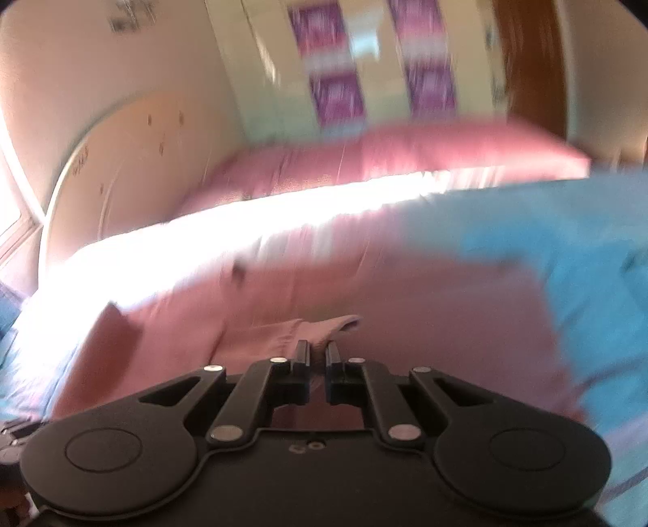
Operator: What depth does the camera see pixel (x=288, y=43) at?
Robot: 71.7 in.
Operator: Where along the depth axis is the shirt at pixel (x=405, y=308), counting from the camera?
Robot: 10.7 in.
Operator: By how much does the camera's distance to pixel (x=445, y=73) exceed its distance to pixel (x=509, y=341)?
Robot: 65.4 in.
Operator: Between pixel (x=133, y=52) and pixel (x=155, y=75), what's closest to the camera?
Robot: Pixel (x=133, y=52).
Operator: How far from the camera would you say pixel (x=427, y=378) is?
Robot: 3.3 in.
